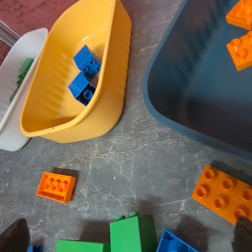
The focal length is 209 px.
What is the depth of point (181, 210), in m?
0.197
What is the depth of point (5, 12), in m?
0.625
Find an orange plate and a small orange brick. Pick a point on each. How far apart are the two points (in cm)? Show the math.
Orange plate: pixel (233, 195), depth ≈ 17.1 cm
Small orange brick: pixel (56, 187), depth ≈ 29.6 cm
Difference in the image plane ≈ 19.1 cm
Depth difference = 29.6 - 17.1 = 12.5 cm
Distance = √(difference in the image plane² + depth difference²) = √(19.1² + 12.5²) = 22.8 cm
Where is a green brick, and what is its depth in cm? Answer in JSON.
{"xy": [133, 244], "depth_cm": 17.8}
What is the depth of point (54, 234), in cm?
27.3
